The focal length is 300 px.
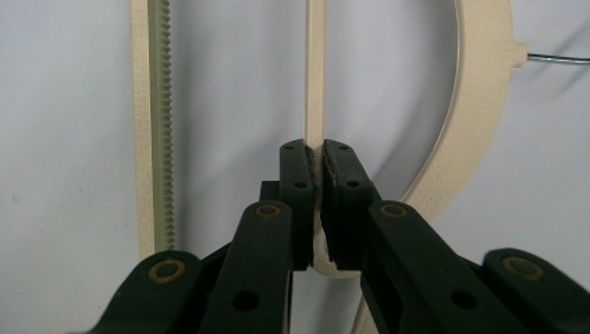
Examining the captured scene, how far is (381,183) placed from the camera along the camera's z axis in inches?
4.87

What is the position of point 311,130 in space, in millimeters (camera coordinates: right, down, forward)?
(5, -13, 102)

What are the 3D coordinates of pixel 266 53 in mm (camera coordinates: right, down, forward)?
(-11, -44, 117)

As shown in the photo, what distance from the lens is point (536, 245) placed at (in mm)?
130

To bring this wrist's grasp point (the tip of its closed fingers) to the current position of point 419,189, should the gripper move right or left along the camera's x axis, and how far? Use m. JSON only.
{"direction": "right", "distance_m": 0.031}

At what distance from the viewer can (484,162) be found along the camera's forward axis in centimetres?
12.5

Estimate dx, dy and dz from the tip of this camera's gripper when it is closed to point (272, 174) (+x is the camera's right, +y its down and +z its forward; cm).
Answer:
(-1.9, 0.1, 0.9)

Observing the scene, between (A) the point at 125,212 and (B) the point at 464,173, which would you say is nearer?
(B) the point at 464,173

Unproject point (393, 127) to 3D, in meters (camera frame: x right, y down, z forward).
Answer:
(0.039, -0.016, 0.122)

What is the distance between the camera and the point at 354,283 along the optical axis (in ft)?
0.41

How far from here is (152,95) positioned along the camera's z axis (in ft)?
0.31

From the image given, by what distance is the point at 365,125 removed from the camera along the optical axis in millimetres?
121

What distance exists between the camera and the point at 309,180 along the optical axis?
0.09 meters

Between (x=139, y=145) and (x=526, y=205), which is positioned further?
(x=526, y=205)

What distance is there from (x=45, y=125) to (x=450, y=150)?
0.15 metres

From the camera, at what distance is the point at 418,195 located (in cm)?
9.8

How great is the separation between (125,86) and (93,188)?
41 millimetres

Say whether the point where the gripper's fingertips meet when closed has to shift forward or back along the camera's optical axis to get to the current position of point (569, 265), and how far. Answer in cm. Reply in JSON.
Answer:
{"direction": "forward", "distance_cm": 2.0}

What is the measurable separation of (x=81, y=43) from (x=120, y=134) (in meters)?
0.04

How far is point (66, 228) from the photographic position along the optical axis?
0.12 meters

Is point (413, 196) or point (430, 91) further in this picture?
point (430, 91)

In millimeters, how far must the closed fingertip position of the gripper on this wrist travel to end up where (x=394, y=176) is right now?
33

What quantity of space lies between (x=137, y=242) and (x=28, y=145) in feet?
0.18

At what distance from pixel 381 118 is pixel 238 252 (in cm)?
8.4

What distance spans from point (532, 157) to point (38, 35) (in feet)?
0.66
